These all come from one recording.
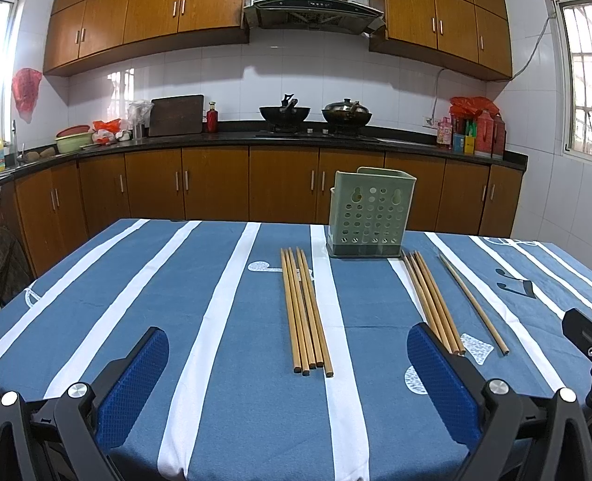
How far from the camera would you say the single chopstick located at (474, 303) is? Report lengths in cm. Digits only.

35.1

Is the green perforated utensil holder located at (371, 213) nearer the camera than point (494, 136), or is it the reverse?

green perforated utensil holder located at (371, 213)

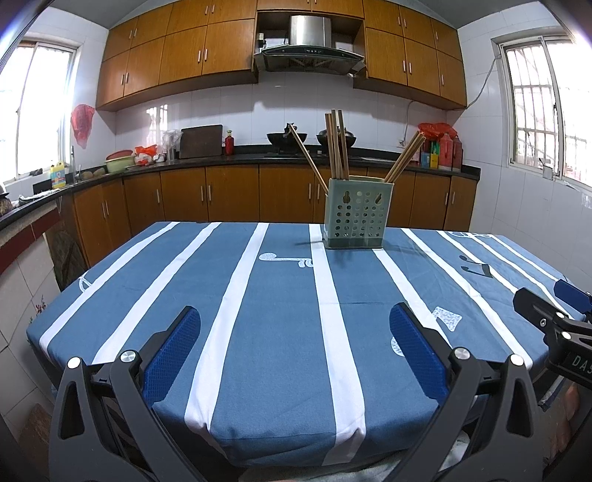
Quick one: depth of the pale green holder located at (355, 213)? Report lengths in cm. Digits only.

44.6

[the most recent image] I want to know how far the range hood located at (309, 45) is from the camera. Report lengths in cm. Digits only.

135.7

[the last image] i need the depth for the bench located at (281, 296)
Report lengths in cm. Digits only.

31.6

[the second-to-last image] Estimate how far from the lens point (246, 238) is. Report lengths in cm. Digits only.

53.7

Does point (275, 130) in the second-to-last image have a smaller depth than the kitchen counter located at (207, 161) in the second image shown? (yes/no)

no

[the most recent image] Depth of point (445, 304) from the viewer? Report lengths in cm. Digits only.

28.7

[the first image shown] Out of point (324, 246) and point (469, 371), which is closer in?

point (469, 371)

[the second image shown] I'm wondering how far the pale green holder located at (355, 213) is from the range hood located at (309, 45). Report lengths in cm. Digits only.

179.0

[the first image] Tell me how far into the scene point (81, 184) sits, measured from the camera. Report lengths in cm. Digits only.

147.4

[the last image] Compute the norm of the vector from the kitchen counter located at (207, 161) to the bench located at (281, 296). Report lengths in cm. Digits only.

143.0

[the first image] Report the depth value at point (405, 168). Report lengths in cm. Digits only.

159.4

